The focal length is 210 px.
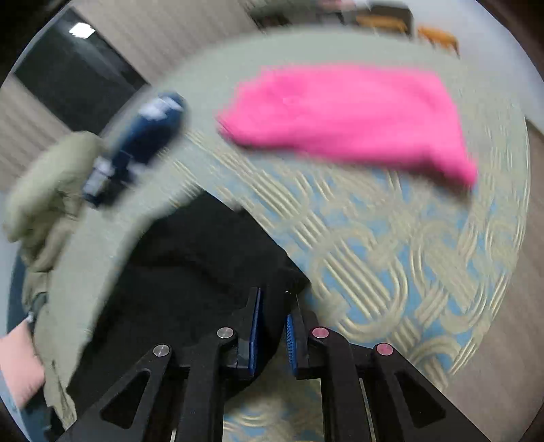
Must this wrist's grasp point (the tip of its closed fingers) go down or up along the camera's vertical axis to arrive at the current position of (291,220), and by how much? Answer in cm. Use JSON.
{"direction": "up", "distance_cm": 5.3}

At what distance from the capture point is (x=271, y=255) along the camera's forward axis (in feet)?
0.57

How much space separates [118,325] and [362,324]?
0.30 m

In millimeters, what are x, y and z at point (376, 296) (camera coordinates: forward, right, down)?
(142, 78, 44)

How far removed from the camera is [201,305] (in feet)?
0.58

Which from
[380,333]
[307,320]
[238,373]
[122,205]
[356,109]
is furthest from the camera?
[122,205]

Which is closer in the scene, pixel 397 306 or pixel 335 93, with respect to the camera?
pixel 397 306

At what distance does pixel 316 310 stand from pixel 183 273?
0.13 meters

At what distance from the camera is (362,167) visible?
18.1 centimetres

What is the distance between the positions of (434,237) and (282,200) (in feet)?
0.48

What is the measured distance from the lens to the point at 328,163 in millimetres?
196

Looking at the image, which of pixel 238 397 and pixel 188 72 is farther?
pixel 188 72

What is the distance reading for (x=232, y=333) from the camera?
0.254ft

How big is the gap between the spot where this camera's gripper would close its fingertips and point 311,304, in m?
0.04

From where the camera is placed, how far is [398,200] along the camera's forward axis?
0.16m

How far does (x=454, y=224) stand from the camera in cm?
13.1

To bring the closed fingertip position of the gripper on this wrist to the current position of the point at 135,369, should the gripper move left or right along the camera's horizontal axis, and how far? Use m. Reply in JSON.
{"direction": "left", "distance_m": 0.050}

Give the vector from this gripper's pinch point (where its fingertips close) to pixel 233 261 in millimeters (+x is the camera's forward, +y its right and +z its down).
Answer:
(51, -37, -16)

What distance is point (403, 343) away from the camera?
0.399 ft

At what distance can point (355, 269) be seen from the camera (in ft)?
0.51

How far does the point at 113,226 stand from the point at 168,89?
581 mm

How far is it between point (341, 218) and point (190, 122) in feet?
1.14

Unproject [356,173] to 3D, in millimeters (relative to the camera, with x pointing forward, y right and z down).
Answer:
(182, 78, -63)

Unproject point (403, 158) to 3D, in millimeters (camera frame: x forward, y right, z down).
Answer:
(154, 117, -73)

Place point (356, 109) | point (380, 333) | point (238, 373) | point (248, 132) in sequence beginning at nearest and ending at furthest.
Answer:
point (238, 373) < point (380, 333) < point (356, 109) < point (248, 132)

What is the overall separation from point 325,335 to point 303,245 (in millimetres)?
107

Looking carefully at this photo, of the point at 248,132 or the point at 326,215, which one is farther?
the point at 248,132
